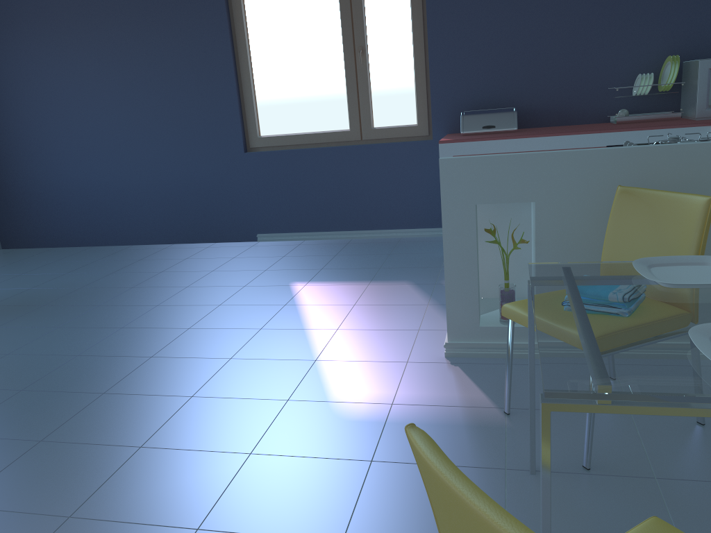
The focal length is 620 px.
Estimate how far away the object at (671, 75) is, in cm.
387.7
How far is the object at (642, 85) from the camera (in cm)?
392.1
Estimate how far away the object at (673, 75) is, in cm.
387.3
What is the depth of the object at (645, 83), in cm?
391.7
